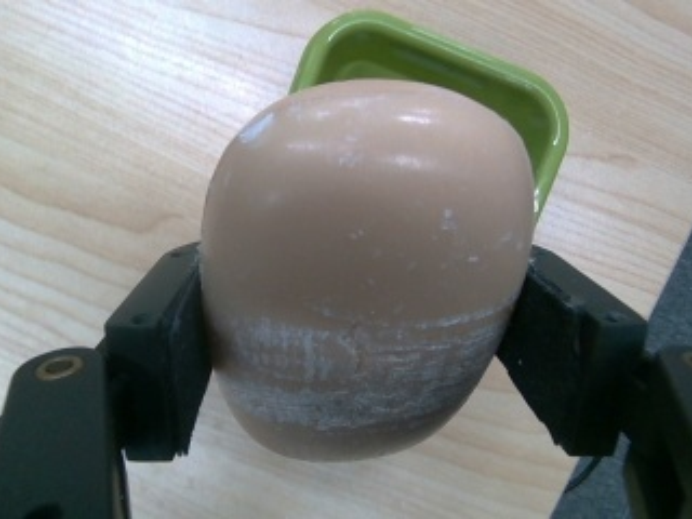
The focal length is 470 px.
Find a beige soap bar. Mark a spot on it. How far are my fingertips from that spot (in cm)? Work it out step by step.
Where the fingertips would meet: at (364, 295), depth ~ 11.2 cm
Beige soap bar: at (368, 269), depth ~ 7.4 cm
Ahead = object depth - fingertip depth = 7.4 - 11.2 = -3.8 cm
Right of the fingertips ~ -0.2 cm
Down from the fingertips ~ -0.7 cm
Straight-line distance = sqrt(ahead**2 + right**2 + down**2) = sqrt((-3.8)**2 + (-0.2)**2 + (-0.7)**2) = 3.9 cm
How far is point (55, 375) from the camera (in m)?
0.066
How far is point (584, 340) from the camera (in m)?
0.073
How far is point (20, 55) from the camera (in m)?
0.183
